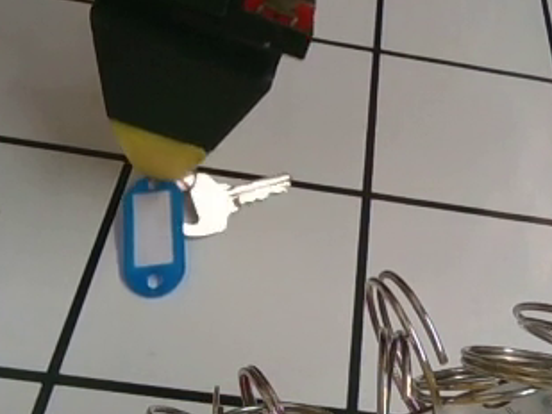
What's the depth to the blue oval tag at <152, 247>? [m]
0.274 m
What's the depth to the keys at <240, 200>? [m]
0.294 m
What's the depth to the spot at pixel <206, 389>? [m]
0.242 m
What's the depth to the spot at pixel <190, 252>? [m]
0.277 m
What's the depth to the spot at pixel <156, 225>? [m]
0.278 m
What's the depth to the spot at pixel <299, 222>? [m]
0.290 m
